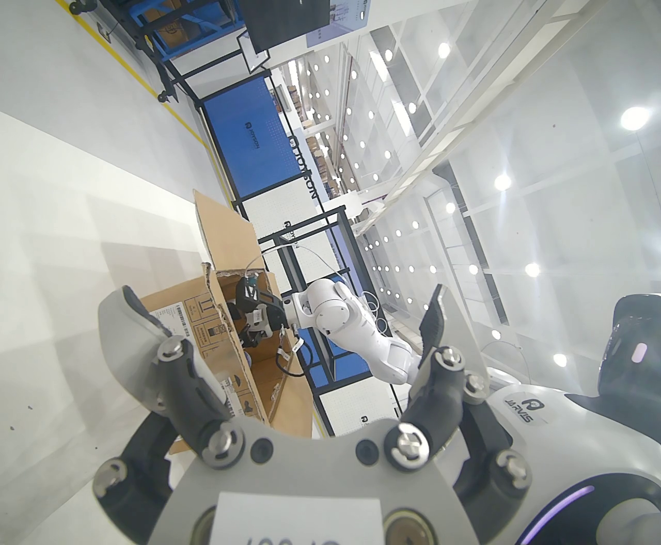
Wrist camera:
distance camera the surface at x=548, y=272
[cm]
Approx. 385 cm
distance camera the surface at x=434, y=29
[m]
Approx. 3.41 m
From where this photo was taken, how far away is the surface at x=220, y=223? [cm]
Approx. 40 cm
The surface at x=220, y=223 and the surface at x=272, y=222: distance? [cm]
Approx. 310 cm
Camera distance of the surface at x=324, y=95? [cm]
Approx. 509 cm
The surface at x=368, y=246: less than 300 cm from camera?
Nope
